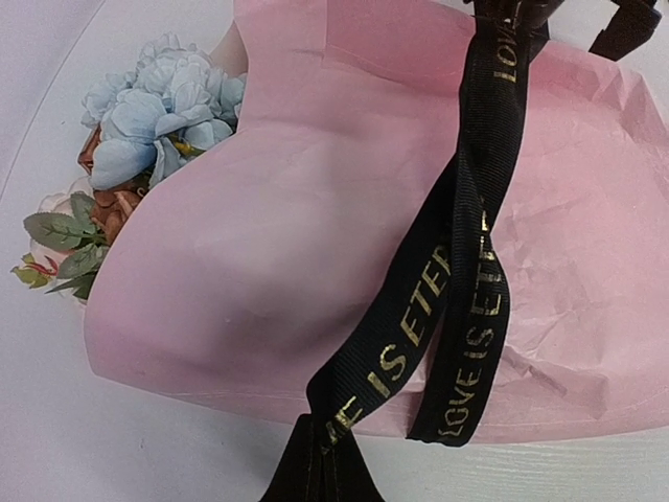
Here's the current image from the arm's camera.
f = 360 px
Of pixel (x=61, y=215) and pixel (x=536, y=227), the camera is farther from pixel (x=61, y=215).
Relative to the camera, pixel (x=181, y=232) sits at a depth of 129 mm.
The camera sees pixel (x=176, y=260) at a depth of 129 mm.
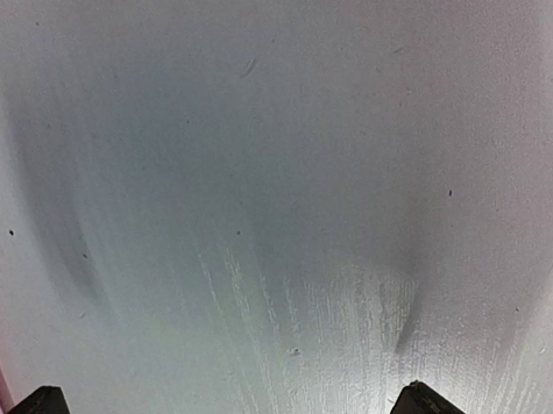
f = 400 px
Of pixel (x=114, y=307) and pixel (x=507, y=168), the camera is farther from pixel (x=114, y=307).
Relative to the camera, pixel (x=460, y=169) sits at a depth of 78 mm.
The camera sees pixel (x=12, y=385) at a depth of 155 mm.
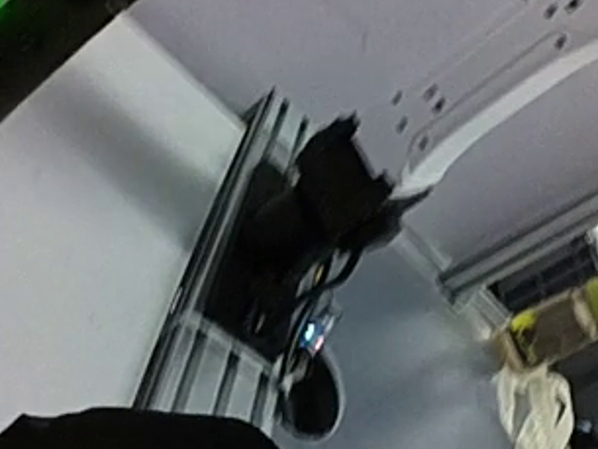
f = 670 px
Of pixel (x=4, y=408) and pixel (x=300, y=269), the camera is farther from pixel (x=300, y=269).
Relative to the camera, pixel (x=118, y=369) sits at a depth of 407 mm.
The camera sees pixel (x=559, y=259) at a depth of 942 mm.
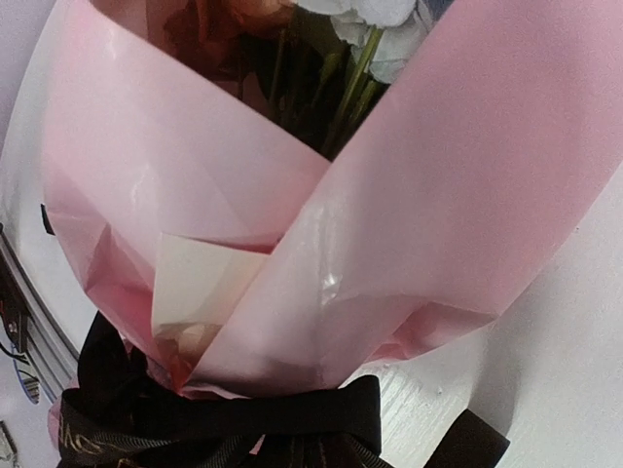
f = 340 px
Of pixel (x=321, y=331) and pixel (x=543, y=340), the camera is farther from pixel (x=543, y=340).
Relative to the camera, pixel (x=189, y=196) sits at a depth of 66 mm.
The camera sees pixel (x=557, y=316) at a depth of 112 mm.
